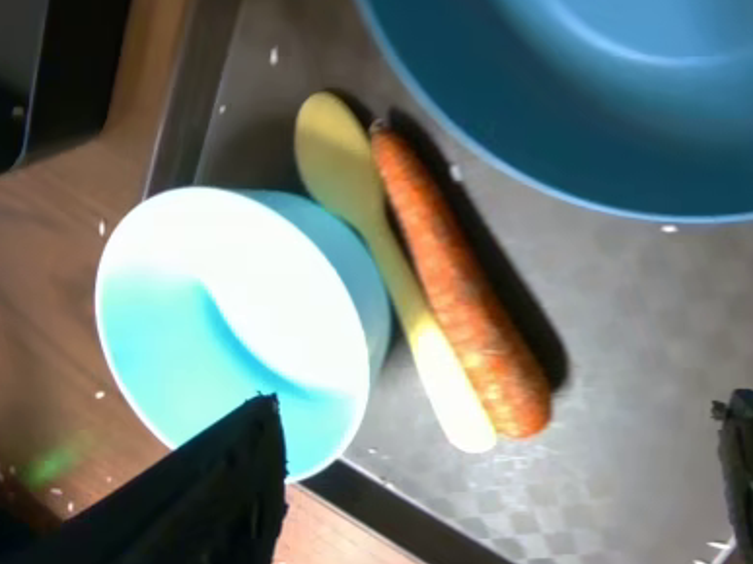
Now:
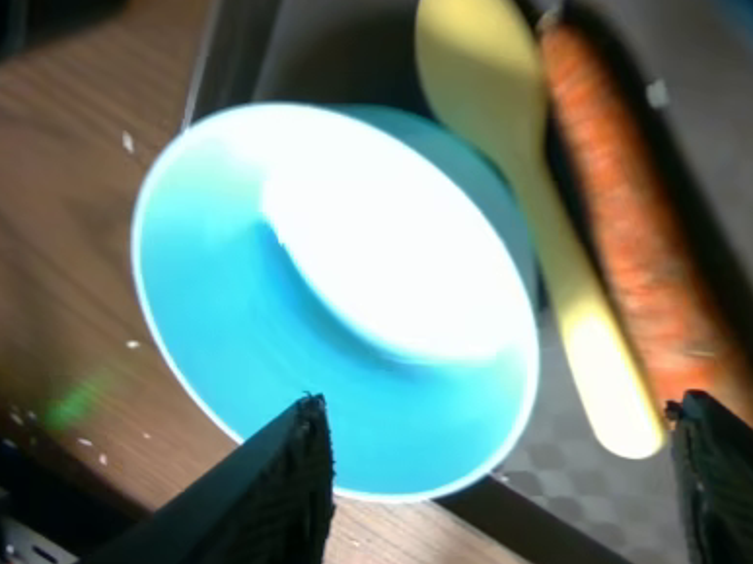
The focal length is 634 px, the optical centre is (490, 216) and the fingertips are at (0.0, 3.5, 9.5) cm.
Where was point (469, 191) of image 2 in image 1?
[322, 242]
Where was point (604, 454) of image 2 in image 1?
[458, 453]
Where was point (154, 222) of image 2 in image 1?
[110, 279]
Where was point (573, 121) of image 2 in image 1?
[393, 192]
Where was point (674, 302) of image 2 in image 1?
[469, 314]
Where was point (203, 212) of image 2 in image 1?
[148, 272]
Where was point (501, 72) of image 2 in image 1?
[350, 163]
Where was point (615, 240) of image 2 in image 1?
[427, 272]
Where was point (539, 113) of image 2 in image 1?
[379, 189]
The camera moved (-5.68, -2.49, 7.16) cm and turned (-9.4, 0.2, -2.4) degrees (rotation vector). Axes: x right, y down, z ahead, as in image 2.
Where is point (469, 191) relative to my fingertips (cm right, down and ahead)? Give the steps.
Match in image 1: (322, 242)
Lens distortion: small
With the camera's turn undone = (322, 242) rotated by (9.4, -0.2, 2.4) degrees = (320, 130)
Parallax in x = 320 - 469 = -149 px
Pixels from centre = 320 - 490 = -170 px
Depth = (focal length * move right - pixels from centre * move ahead) / parallax = (634 * (-5.68) - (-170) * 7.16) / (-149) = (-3601.12 - (-1217.2)) / (-149) = -2383.92 / (-149) = 16.0 cm
Right of the camera = (x - centre x) * depth / focal length = (469 - 490) * 16.0 / 634 = -0.5 cm
Down from the camera = (y - centre y) * depth / focal length = (191 - 216) * 16.0 / 634 = -0.6 cm
From the fingertips = (right, down, depth) - fingertips = (-0.5, -0.6, 16.0) - (0.0, 3.5, 9.5) = (-0.5, -4.1, 6.5) cm
Is that point where the fingertips would close? no
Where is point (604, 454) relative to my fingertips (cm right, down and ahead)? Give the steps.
Match in image 1: (458, 453)
Lens distortion: small
With the camera's turn undone = (458, 453) rotated by (9.4, -0.2, 2.4) degrees = (450, 339)
Parallax in x = 450 - 604 = -154 px
Pixels from centre = 450 - 490 = -40 px
Depth = (focal length * move right - pixels from centre * move ahead) / parallax = (634 * (-5.68) - (-40) * 7.16) / (-154) = (-3601.12 - (-286.4)) / (-154) = -3314.72 / (-154) = 21.5 cm
Right of the camera = (x - centre x) * depth / focal length = (604 - 490) * 21.5 / 634 = 3.9 cm
Down from the camera = (y - centre y) * depth / focal length = (454 - 216) * 21.5 / 634 = 8.1 cm
From the fingertips = (right, down, depth) - fingertips = (3.9, 8.1, 21.5) - (0.0, 3.5, 9.5) = (3.9, 4.6, 12.0) cm
Is that point where the fingertips would close? no
